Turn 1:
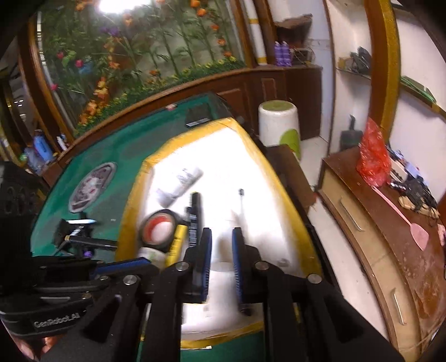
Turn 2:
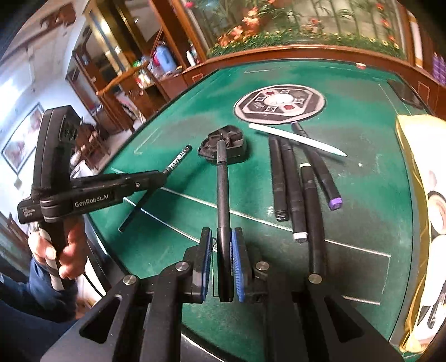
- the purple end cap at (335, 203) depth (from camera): 13 cm.
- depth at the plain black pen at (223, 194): 14 cm.
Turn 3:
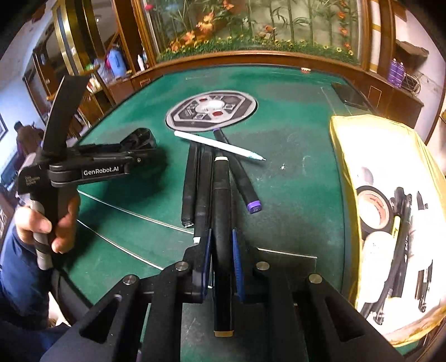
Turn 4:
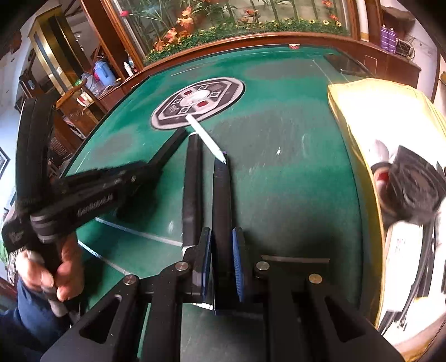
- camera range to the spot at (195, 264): 8 cm.
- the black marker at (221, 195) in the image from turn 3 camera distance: 14 cm.
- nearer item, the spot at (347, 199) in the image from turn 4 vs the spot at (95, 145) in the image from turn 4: The spot at (347, 199) in the image from turn 4.
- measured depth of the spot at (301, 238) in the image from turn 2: 13 cm.
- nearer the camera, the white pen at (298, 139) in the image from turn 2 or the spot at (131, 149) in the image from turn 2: The white pen at (298, 139) in the image from turn 2.
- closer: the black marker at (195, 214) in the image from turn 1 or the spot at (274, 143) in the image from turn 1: The black marker at (195, 214) in the image from turn 1.
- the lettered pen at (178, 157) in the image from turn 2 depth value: 21 cm.
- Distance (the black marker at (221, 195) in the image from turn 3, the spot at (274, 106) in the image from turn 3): 26 cm.
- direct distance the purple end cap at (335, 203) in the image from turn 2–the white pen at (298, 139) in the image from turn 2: 10 cm.
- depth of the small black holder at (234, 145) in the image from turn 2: 22 cm.
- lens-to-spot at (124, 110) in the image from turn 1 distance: 115 cm.
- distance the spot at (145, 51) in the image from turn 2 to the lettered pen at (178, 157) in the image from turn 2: 229 cm.
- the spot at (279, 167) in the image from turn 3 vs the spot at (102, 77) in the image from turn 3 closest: The spot at (279, 167) in the image from turn 3.
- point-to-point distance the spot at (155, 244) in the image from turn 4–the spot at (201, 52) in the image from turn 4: 136 cm.
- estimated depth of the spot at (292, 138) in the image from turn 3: 24 cm.
